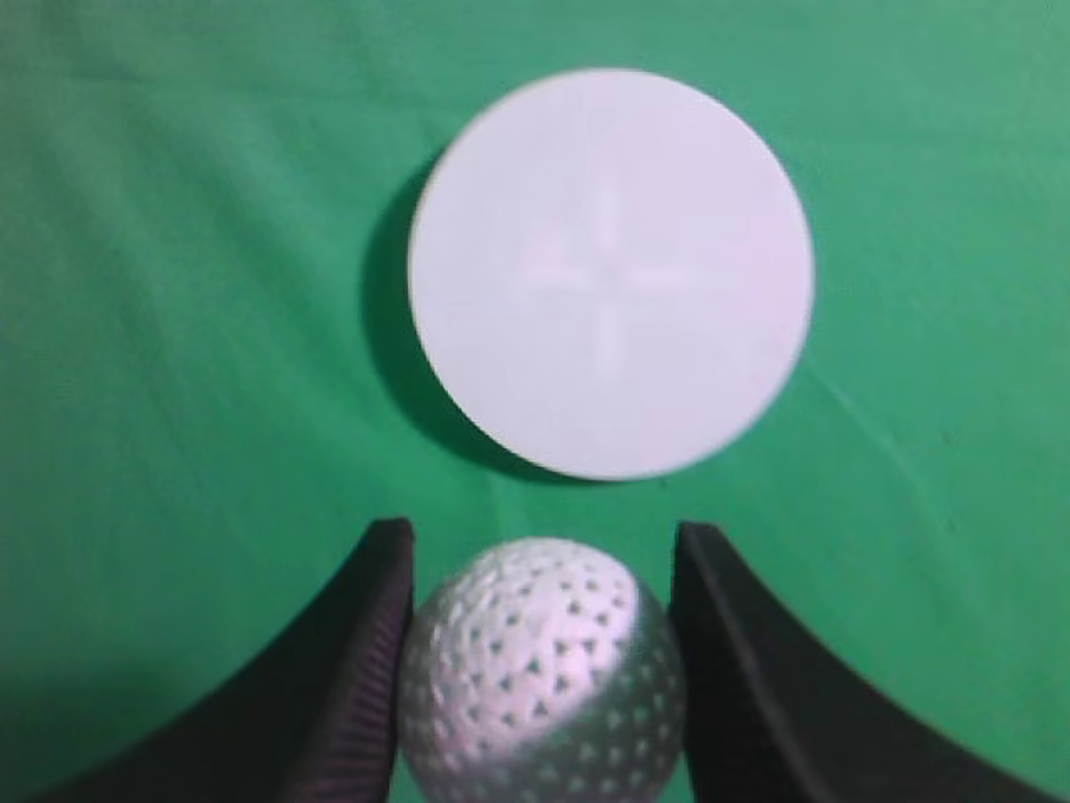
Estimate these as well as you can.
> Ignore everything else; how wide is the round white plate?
~12.1 cm.
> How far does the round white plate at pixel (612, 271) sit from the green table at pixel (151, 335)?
~16.1 cm.
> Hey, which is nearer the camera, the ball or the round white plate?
The ball.
